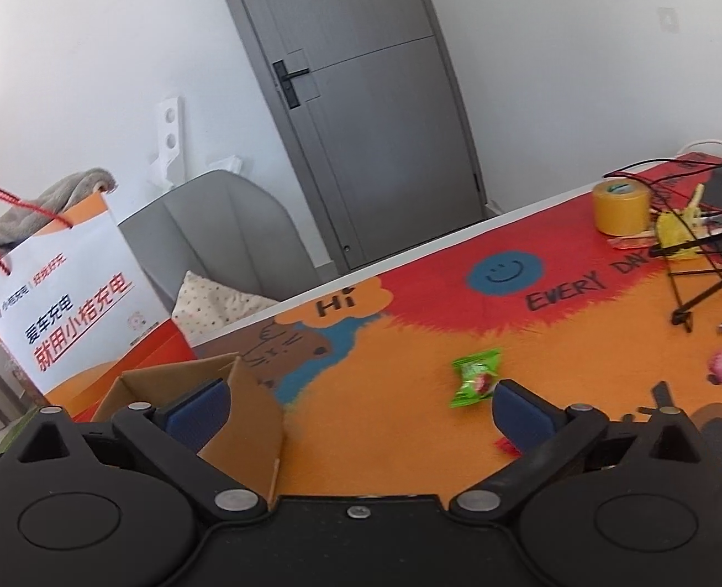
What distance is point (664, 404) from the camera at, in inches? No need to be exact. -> It's roughly 10 in from the lens.
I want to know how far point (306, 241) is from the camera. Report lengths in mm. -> Roughly 2028 mm from the viewpoint.
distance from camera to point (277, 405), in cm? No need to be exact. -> 35 cm, roughly.
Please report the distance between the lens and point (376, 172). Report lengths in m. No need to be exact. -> Roughly 1.91 m.
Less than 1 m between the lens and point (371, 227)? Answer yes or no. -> no
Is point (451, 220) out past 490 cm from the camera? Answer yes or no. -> no
